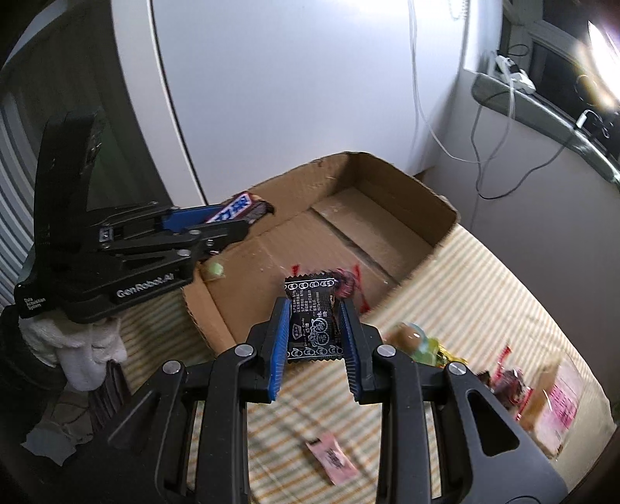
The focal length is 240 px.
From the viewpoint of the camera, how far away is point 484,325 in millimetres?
197

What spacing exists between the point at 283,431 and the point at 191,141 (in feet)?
0.999

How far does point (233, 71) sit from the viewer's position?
0.663ft

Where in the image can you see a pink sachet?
(333, 463)

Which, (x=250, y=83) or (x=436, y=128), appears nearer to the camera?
(x=250, y=83)

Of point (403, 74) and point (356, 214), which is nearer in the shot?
point (356, 214)

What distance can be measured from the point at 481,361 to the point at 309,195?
27.9cm

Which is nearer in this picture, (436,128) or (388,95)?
(388,95)

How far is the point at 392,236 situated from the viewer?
10.82 inches

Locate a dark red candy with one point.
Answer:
(508, 388)

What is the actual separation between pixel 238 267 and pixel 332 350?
0.568 feet

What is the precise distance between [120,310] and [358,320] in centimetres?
11.7

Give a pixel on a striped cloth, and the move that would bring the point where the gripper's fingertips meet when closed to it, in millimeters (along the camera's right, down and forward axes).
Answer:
(477,287), offset (193, 13, 98)

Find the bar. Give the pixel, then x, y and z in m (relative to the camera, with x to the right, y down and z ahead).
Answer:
(240, 207), at (-0.057, -0.030, 0.186)

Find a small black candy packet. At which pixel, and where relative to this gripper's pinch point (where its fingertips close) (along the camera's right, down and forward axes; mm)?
(315, 326), offset (1, 2, -20)

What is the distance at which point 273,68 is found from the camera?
0.225m

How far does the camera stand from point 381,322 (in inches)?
8.37

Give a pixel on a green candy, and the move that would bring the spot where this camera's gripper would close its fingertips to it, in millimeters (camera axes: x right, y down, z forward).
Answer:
[214,270], offset (-102, -10, 105)

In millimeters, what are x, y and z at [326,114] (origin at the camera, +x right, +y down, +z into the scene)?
(22, -193, 316)

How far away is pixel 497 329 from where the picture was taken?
0.192 meters

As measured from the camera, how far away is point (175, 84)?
17.4 cm

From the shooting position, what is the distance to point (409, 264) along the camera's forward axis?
0.247m

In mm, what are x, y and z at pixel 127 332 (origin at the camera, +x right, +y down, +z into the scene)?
(-205, 97, 195)
